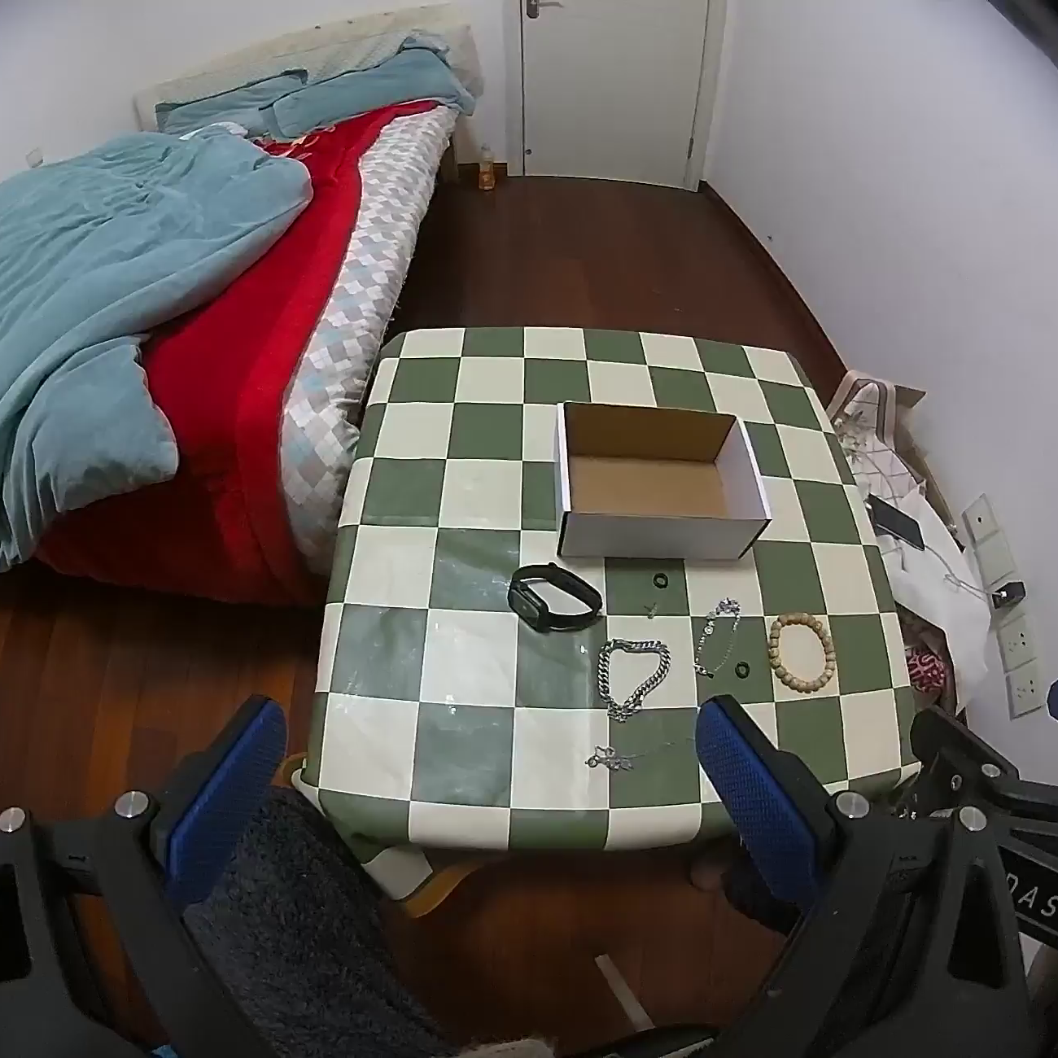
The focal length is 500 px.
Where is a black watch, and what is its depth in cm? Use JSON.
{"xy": [526, 604], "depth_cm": 40.2}
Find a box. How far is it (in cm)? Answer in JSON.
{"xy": [649, 483], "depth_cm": 46.9}
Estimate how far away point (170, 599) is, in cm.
89.7
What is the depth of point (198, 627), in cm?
86.9
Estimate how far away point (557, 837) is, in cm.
32.7
